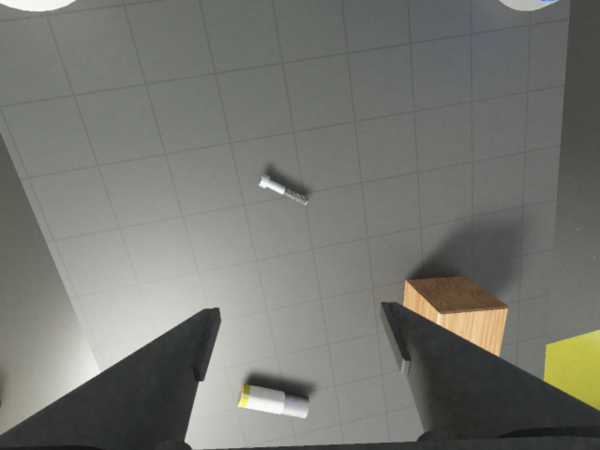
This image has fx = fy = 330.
Give the straight-line distance between the cube at (459, 308) and the tool tip. (in inches)
5.2
What's the planar correction from the current tool axis to the battery? (in inches)
left by 0.7 / down by 5.6
Which side of the fingers is the bolt on, and how far over? (in inches)
left by 0.4
Check whether point (265, 73) sits less than 2.6 inches away from the jaw tips.
No
What's the offset between my fingertips and point (491, 19), per axis of my own frame? (in inches)
right by 4.5 / up by 3.8 / forward by 5.5
